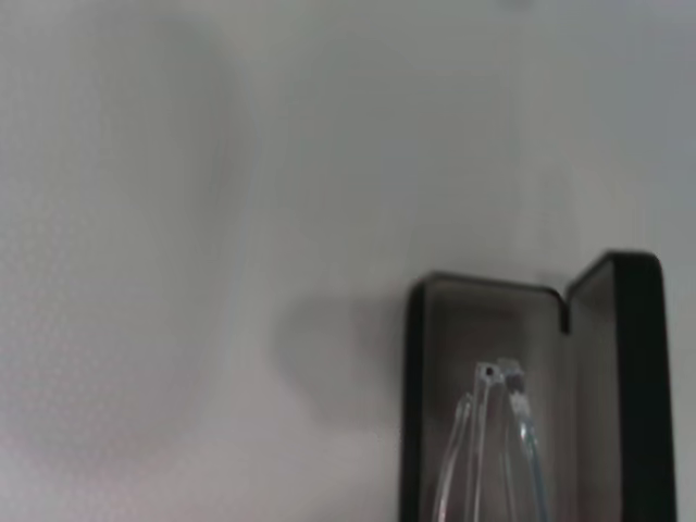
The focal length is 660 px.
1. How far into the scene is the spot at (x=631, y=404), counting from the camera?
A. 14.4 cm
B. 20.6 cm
B.
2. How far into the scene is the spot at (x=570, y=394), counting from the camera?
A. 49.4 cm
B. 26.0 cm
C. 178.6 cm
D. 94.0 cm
B.
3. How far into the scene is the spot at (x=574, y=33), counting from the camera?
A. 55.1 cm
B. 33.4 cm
B.
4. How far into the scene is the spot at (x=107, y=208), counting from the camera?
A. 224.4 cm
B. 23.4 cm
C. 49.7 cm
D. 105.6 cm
B.
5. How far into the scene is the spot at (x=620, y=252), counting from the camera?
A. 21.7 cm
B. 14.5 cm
A.
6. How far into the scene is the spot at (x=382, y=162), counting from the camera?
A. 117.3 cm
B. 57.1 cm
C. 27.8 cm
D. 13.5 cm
C.
